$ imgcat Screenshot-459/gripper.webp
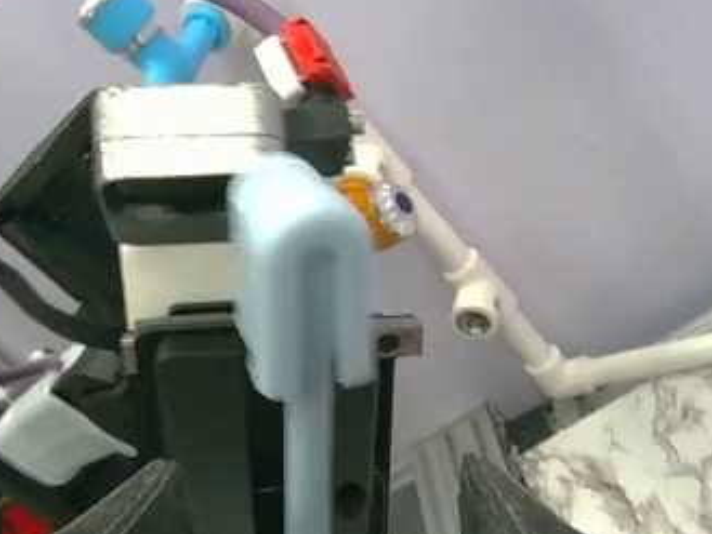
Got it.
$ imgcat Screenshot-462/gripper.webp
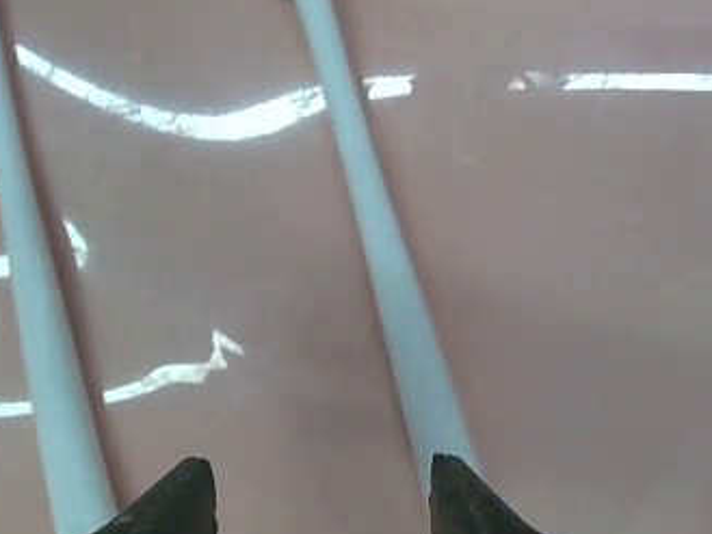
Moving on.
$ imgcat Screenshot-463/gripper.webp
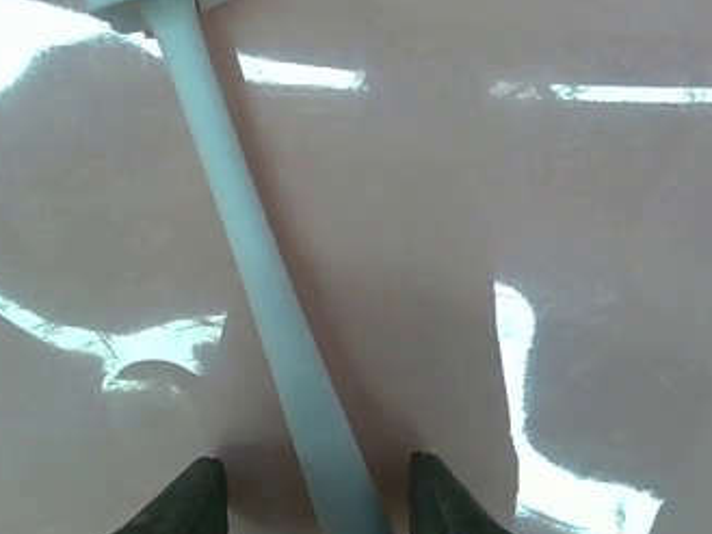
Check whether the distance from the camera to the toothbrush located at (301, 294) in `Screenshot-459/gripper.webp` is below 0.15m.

Yes.

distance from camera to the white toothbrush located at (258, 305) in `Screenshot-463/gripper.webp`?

Approx. 0.138m.

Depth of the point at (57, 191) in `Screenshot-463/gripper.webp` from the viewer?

Approx. 0.136m.

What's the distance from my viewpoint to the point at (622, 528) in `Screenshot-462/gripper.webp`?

Approx. 0.189m.

